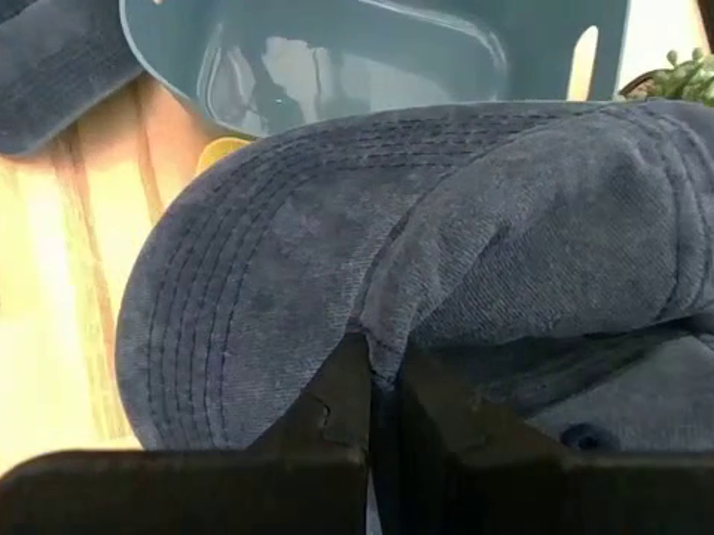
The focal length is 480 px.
From where this photo was taken, how far away is the point at (143,113), in inches? Number only. 13.5
Depth comparison between the point at (619,320) and the point at (360,351): which is farther? point at (619,320)
Of the point at (310,164) and the point at (326,23), which is a longer way from the camera? point at (326,23)
Determine the distance from the point at (310,164) to the point at (484,292). I need it in inches. Number only. 2.1
How far into the scene is the point at (484,292), counting from the camera, in inches? Number only. 4.3
Find the distance between the point at (673,79) and the camera. I need it in inches. Number only. 12.6
